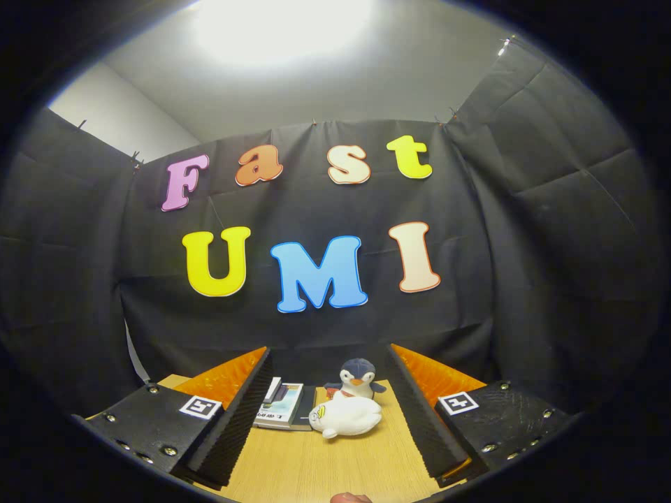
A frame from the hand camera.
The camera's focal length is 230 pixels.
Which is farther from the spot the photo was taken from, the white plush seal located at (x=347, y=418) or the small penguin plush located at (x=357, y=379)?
the small penguin plush
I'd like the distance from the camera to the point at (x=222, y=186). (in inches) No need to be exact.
roughly 39 inches
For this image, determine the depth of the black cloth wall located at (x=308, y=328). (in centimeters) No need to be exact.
roughly 86 centimeters
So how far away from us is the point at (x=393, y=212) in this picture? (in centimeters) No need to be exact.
roughly 94 centimeters
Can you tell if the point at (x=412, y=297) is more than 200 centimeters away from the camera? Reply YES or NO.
NO
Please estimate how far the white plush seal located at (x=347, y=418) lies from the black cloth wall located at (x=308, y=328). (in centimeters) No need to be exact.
roughly 47 centimeters
